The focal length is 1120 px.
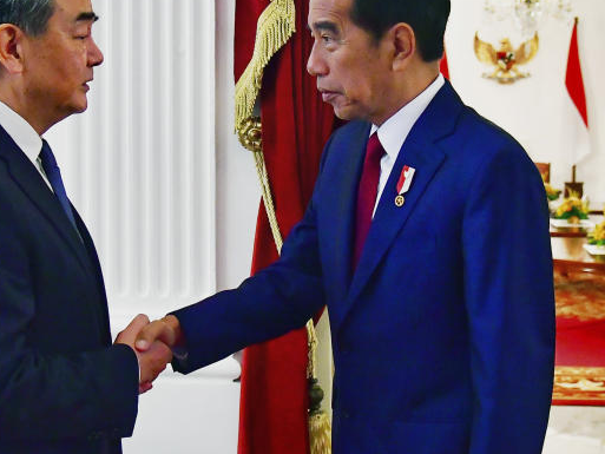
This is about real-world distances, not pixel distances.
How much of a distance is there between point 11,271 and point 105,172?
1591 mm

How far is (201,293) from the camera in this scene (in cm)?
323

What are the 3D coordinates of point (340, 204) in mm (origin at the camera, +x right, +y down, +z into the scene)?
(69, -41, 2073)

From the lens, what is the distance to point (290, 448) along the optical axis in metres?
3.05

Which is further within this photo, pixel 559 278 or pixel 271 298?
pixel 559 278

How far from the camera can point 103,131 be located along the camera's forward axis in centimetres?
320

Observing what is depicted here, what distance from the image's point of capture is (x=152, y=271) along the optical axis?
3227mm

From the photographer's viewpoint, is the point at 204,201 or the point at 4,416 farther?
the point at 204,201

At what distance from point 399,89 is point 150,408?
63.0 inches

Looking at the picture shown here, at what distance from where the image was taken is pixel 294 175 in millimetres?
3010

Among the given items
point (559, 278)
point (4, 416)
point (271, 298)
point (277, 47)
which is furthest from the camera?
point (559, 278)

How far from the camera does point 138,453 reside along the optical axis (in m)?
3.24

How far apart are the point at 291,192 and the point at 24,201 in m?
1.36

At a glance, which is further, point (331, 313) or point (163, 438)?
point (163, 438)

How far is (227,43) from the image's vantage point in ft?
10.6

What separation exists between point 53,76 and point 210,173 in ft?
4.52

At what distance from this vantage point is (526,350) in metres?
1.80

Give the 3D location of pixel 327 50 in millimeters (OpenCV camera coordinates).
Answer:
(43, -307, 1961)

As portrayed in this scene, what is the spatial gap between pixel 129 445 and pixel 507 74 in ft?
34.0

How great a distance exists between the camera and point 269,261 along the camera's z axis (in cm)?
309

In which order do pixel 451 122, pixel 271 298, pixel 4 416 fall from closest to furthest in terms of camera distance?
pixel 4 416 < pixel 451 122 < pixel 271 298

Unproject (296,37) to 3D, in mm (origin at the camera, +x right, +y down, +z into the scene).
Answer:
(-16, -501, 2981)

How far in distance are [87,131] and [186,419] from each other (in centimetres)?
88
